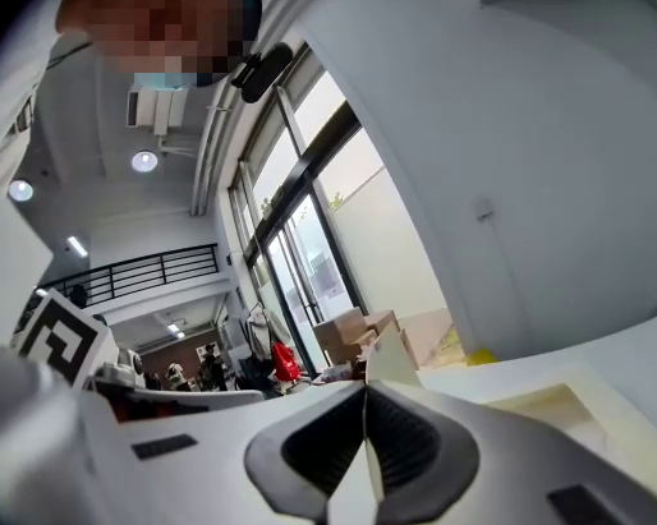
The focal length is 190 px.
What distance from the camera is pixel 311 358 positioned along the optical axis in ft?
9.408

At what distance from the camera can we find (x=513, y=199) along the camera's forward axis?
0.619 metres

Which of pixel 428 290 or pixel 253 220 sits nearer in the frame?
pixel 428 290

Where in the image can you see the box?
(589, 419)

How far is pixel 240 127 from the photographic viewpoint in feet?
10.405

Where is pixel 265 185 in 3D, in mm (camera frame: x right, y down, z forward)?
(-1086, -1296, 3221)

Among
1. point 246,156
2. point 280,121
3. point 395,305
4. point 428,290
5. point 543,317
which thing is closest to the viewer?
point 543,317

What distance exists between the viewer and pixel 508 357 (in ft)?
2.164

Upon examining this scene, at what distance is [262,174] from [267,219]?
0.964 metres

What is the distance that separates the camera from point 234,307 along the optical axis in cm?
467.9

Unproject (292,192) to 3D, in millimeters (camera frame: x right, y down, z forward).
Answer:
(-469, -883, 2424)

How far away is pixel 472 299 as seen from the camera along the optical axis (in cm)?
81.4

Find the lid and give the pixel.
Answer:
(390,354)

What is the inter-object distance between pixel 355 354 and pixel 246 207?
12.845 feet

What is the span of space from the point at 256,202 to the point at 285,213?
1241mm

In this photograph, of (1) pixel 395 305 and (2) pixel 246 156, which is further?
(2) pixel 246 156

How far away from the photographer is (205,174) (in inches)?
158.89

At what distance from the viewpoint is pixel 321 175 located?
6.899ft

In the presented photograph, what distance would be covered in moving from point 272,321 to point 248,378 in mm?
2000
